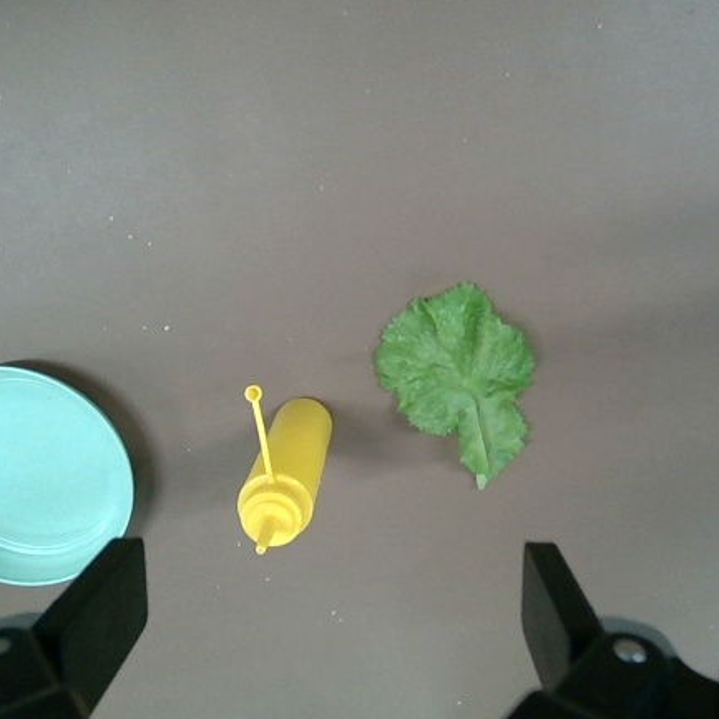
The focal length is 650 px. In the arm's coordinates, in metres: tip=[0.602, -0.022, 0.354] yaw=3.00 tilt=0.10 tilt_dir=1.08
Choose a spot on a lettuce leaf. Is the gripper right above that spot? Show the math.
Lettuce leaf: at (454, 362)
Where the gripper would land: (379, 306)
Error right in the picture ≈ 0.060 m
Error up in the picture ≈ -0.044 m
Picture right, in the arm's axes = (cos(yaw), sin(yaw)) = (cos(3.00), sin(3.00)) = (-0.990, 0.141)
Picture up, in the arm's axes = (-sin(yaw), cos(yaw)) = (-0.141, -0.990)
Move = error right · picture right + error up · picture up = 0.060 · (-0.990, 0.141) + (-0.044) · (-0.141, -0.990) = (-0.053, 0.052) m
New position = tip + move = (0.602, -0.022) + (-0.053, 0.052) = (0.549, 0.030) m
Distance to move = √((-0.053)² + 0.052²) = 0.074 m
Lined up (within 0.02 m)? 0.074 ≥ 0.02, so no
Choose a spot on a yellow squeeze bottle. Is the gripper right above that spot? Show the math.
Yellow squeeze bottle: at (276, 498)
Where the gripper would land: (379, 306)
Error right in the picture ≈ -0.059 m
Error up in the picture ≈ -0.091 m
Picture right, in the arm's axes = (cos(yaw), sin(yaw)) = (cos(3.00), sin(3.00)) = (-0.990, 0.141)
Picture up, in the arm's axes = (-sin(yaw), cos(yaw)) = (-0.141, -0.990)
Move = error right · picture right + error up · picture up = -0.059 · (-0.990, 0.141) + (-0.091) · (-0.141, -0.990) = (0.071, 0.082) m
New position = tip + move = (0.602, -0.022) + (0.071, 0.082) = (0.673, 0.060) m
Distance to move = √(0.071² + 0.082²) = 0.108 m
Lined up (within 0.02 m)? 0.108 ≥ 0.02, so no
